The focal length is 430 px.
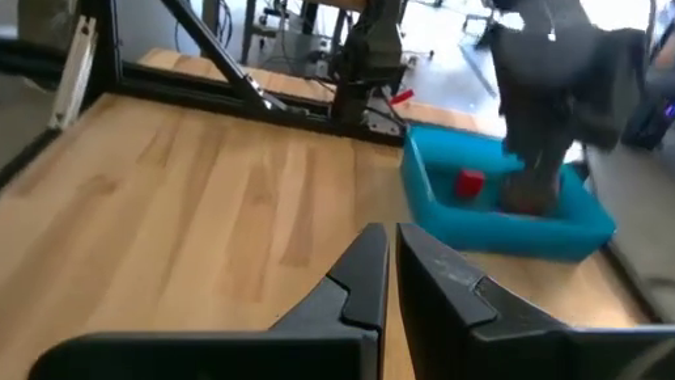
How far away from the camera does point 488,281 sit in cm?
7.4

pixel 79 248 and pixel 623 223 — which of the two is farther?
pixel 623 223

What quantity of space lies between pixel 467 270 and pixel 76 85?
609mm

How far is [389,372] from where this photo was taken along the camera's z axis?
376 millimetres

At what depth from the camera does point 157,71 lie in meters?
0.665

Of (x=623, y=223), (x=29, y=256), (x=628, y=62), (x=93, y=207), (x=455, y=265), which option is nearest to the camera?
(x=455, y=265)

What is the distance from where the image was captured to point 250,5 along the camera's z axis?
8.324 ft

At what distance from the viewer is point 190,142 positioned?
581mm

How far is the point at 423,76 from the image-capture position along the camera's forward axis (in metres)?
3.183

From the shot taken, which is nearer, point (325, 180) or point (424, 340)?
point (424, 340)

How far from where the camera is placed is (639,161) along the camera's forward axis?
284.5cm

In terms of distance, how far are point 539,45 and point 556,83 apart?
0.123 ft

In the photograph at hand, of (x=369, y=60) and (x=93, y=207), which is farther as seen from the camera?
(x=369, y=60)

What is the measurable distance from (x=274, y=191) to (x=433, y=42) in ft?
12.311

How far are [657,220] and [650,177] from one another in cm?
54.4

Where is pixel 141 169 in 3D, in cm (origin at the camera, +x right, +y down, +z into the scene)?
(-23.1, -2.4, 51.6)

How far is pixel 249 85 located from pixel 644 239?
2.317m

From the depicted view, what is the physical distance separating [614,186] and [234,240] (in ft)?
8.857

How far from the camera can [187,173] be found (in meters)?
0.528

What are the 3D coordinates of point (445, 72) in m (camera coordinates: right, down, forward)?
(0.866, -0.939, 3.345)

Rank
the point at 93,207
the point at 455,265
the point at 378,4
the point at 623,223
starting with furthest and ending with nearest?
the point at 623,223, the point at 378,4, the point at 93,207, the point at 455,265

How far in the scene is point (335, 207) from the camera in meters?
0.538

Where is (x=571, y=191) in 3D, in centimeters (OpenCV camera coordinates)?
(34.0, 0.3, 60.2)
